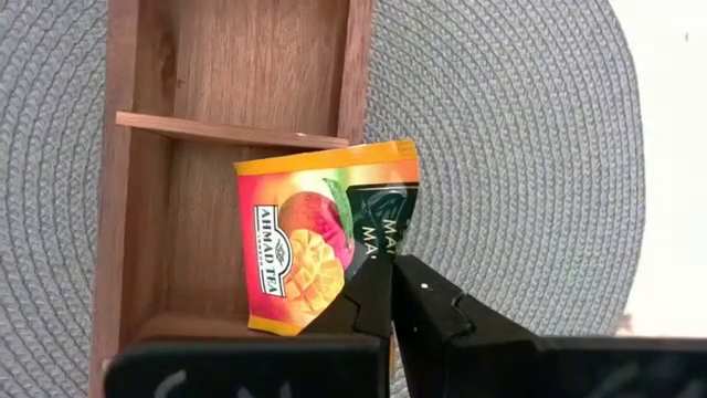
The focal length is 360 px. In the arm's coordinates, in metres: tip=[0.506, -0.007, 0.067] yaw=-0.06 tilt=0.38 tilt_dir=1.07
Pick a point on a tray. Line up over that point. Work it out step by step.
Tray: at (134, 221)
Where the gripper would land: (355, 237)
Error right in the image: about -0.082 m
Error up in the image: about 0.011 m
Image right, in the arm's axes = (cos(yaw), sin(yaw)) = (cos(-0.06), sin(-0.06)) = (0.998, -0.060)
Image up, in the arm's axes = (-sin(yaw), cos(yaw)) = (0.060, 0.998)
Move = error right * image right + error up * image up = -0.082 * (0.998, -0.060) + 0.011 * (0.060, 0.998) = (-0.081, 0.016) m
Goal = tip + move = (0.506, -0.007) + (-0.081, 0.016) = (0.425, 0.009) m
Distance to move = sqrt((-0.081)^2 + 0.016^2) = 0.083 m
Lined up before moving (within 0.02 m)? 0.083 >= 0.02, so no
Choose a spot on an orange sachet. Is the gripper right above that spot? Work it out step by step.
Orange sachet: at (323, 257)
Where the gripper would land: (355, 237)
Error right in the image: about -0.019 m
Error up in the image: about 0.001 m
Image right, in the arm's axes = (cos(yaw), sin(yaw)) = (cos(-0.06), sin(-0.06)) = (0.998, -0.060)
Image up, in the arm's axes = (-sin(yaw), cos(yaw)) = (0.060, 0.998)
Move = error right * image right + error up * image up = -0.019 * (0.998, -0.060) + 0.001 * (0.060, 0.998) = (-0.019, 0.002) m
Goal = tip + move = (0.506, -0.007) + (-0.019, 0.002) = (0.487, -0.005) m
Distance to move = sqrt((-0.019)^2 + 0.002^2) = 0.019 m
Lined up (within 0.02 m)? 0.019 < 0.02, so yes
